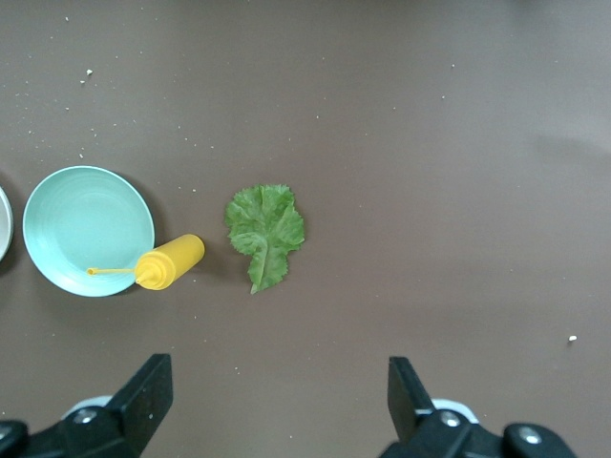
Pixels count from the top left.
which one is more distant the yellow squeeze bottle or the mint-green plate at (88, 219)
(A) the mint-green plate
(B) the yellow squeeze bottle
A
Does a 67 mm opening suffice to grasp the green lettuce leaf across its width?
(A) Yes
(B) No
B
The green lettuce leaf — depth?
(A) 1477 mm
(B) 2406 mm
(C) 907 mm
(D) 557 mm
D
